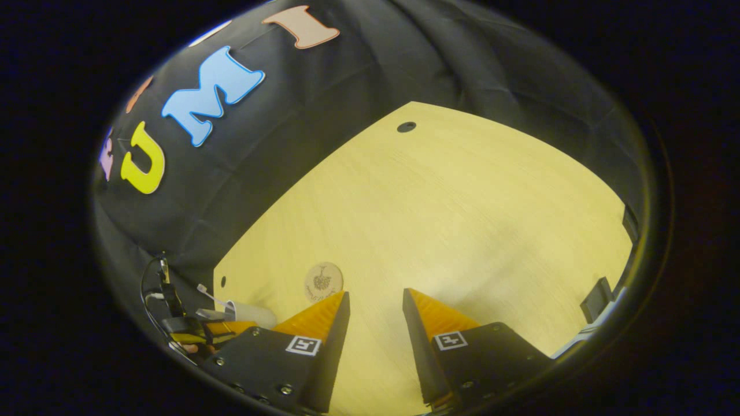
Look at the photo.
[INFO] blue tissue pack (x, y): Blue tissue pack not visible.
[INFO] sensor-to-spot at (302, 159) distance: 23.3 inches.
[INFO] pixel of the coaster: (323, 282)
